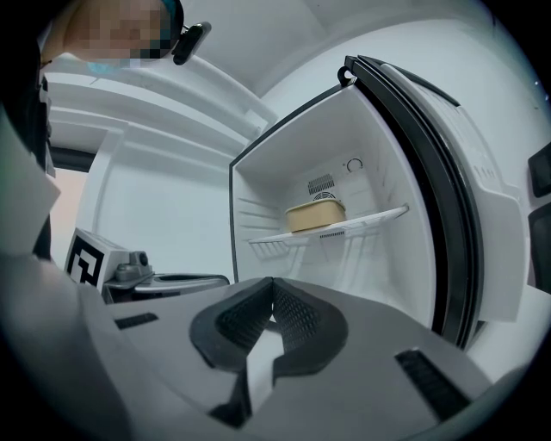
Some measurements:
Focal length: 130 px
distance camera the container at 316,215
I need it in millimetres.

It's about 230 mm away.

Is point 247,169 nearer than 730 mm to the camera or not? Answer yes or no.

yes

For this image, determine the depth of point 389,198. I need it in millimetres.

Roughly 239 mm from the viewpoint.

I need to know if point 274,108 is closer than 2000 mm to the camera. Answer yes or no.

yes

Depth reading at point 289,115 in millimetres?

255 mm, roughly.

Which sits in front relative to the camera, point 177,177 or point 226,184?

Should be point 177,177.

